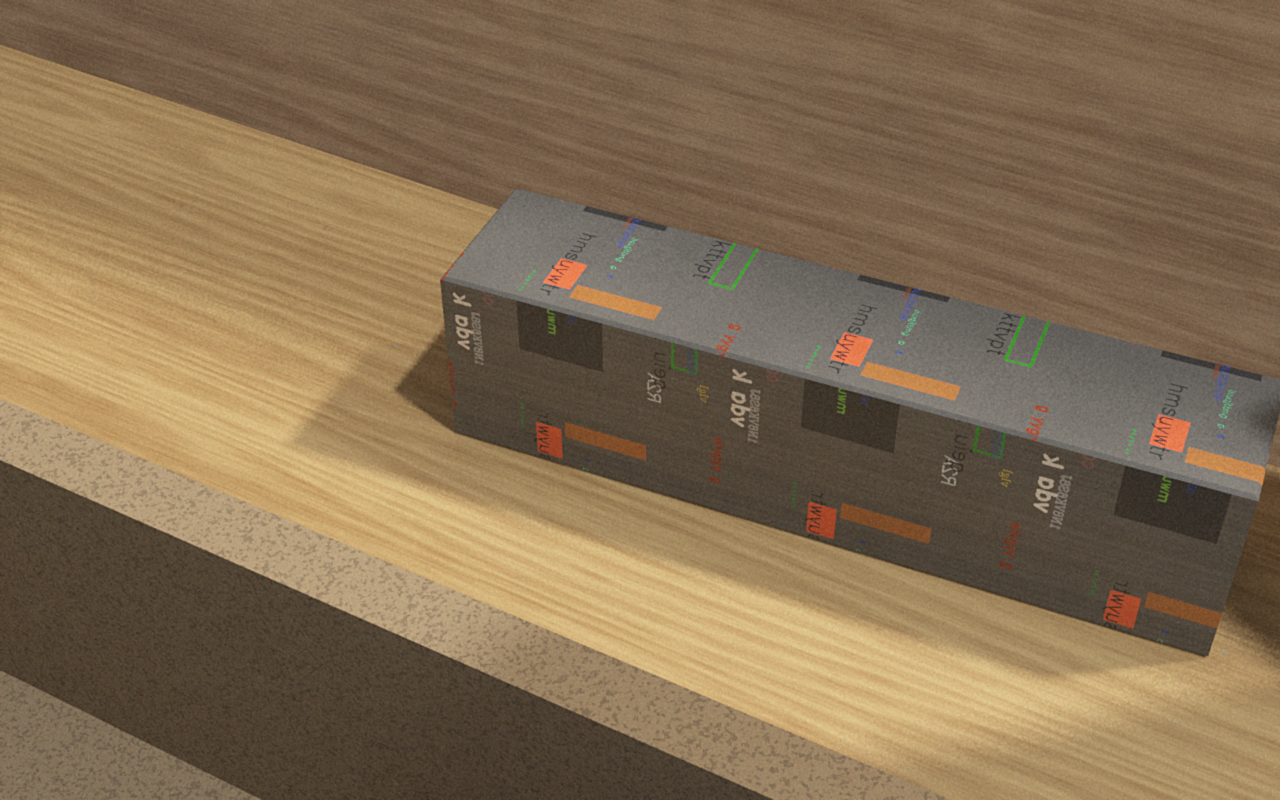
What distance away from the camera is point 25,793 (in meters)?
0.351

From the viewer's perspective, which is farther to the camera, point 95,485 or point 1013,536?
point 1013,536

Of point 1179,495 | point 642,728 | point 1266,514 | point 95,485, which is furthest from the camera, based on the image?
point 1266,514

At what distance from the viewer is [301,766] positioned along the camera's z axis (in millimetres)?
332

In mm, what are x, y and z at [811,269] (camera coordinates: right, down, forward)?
(39, -29, 402)

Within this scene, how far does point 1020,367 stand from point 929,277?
0.197 m

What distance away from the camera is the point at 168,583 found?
315 millimetres

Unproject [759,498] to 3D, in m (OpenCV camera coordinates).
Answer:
(0.027, 0.022, 0.403)

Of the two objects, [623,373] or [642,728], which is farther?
[623,373]

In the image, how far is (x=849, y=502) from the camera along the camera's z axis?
0.393 metres

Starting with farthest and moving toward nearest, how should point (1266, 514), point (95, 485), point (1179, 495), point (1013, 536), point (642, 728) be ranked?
point (1266, 514) > point (1013, 536) > point (1179, 495) > point (95, 485) > point (642, 728)

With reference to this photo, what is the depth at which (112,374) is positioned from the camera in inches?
17.69

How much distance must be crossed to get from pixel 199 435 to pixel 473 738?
0.544 ft

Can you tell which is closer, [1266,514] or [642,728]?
[642,728]

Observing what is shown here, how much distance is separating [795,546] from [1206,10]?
19.0 cm

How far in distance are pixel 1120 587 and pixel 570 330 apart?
0.429 feet

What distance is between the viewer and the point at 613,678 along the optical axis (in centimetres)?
28.0

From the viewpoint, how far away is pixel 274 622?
30.4cm

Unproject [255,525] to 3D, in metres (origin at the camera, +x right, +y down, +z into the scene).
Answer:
(-0.066, 0.022, 0.305)

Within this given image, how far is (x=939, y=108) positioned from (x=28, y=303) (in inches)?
10.44

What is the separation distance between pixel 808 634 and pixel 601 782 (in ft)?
0.361

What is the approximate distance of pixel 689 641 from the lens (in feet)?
1.257

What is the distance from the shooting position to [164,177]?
514 mm
